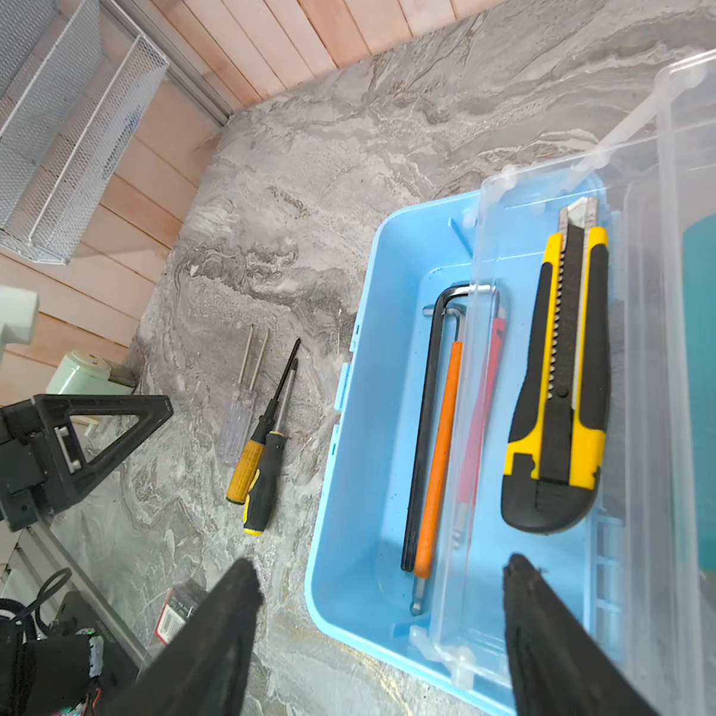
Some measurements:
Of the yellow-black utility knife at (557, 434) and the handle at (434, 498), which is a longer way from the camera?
The handle.
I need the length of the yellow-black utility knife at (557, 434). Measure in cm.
16.0 centimeters.
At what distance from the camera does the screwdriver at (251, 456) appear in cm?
37.9 centimeters.
